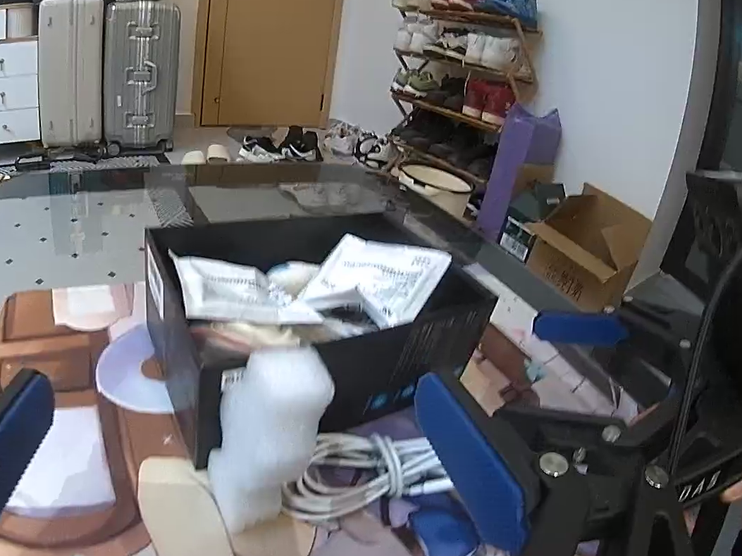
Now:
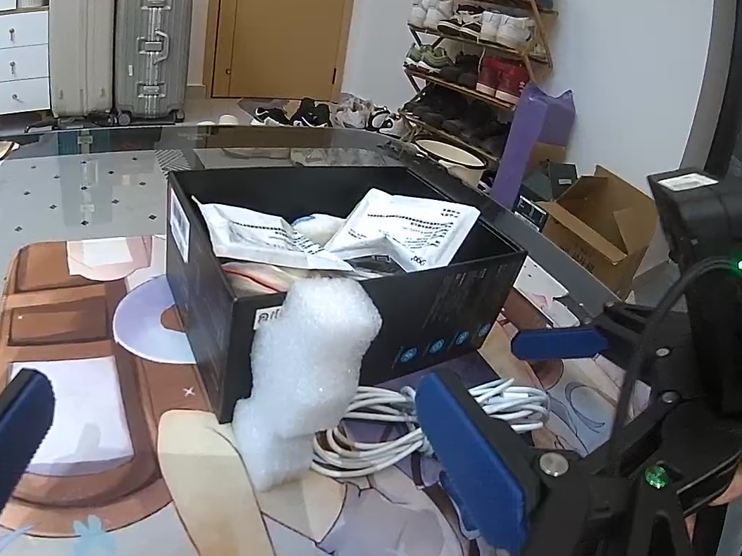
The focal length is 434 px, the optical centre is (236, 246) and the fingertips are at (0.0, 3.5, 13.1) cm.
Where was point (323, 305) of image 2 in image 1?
[279, 375]
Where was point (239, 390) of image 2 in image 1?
[211, 441]
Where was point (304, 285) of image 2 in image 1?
[262, 355]
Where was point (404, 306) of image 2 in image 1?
[372, 359]
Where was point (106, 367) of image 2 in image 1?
[90, 416]
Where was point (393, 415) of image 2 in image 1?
[362, 461]
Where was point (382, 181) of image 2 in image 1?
[357, 227]
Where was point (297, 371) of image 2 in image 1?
[260, 431]
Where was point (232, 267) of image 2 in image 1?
[202, 328]
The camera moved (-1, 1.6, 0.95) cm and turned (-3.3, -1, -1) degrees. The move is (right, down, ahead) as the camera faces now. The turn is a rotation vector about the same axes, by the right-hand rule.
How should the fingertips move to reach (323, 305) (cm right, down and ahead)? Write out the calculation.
Same point in image 1: (279, 375)
Lens distortion: too large to triangulate
Depth by eye ≈ 12.2 cm
Right of the camera = (x - centre x) × depth / focal length = (323 - 236) × 12.2 / 434 = 2.4 cm
Down from the camera = (y - centre y) × depth / focal length = (305 - 246) × 12.2 / 434 = 1.7 cm
Offset = (right, down, depth) - fingertips = (2.4, 1.7, 12.2) - (0.0, 3.5, 13.1) = (2.4, -1.8, -0.9) cm
Would closing now pinch that exact spot? no
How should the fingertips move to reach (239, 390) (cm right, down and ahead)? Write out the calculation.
Same point in image 1: (211, 441)
Lens distortion: too large to triangulate
Depth by eye ≈ 17.4 cm
Right of the camera ≈ 0.1 cm
Down from the camera ≈ 6.0 cm
Offset = (right, down, depth) - fingertips = (0.1, 6.0, 17.4) - (0.0, 3.5, 13.1) = (0.1, 2.5, 4.3) cm
Would closing now pinch that exact spot? no
